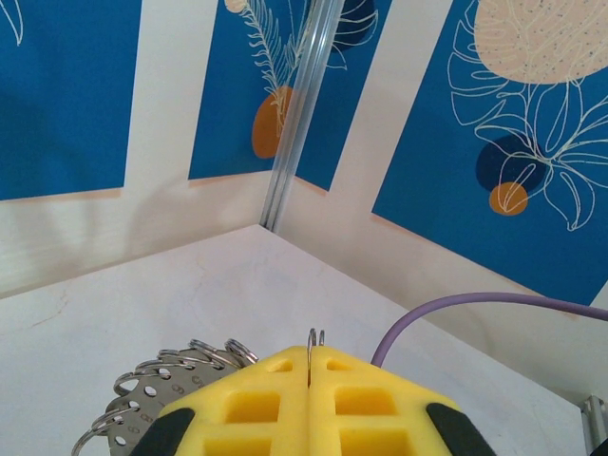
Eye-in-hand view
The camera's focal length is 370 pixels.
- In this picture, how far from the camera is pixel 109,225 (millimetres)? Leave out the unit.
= 578
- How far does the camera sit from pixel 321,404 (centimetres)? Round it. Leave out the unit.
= 6
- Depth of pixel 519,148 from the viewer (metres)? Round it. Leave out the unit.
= 0.64
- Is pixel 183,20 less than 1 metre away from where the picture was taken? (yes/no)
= yes
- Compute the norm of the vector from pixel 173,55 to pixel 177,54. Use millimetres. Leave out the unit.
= 7
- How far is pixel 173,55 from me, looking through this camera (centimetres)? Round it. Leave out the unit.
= 54
